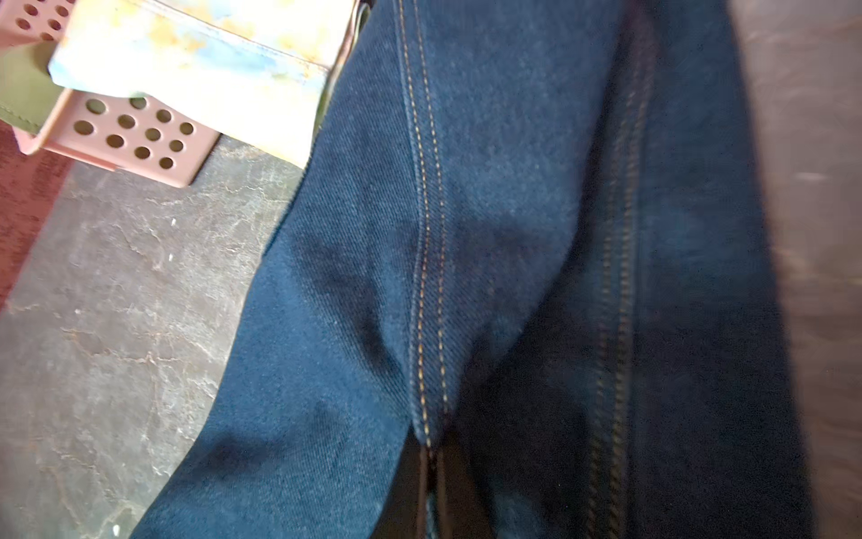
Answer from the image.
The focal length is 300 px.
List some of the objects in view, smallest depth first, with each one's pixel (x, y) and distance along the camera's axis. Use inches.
- tie-dye fabric: [256, 73]; 6.7 in
- pink plastic basket: [144, 136]; 8.5 in

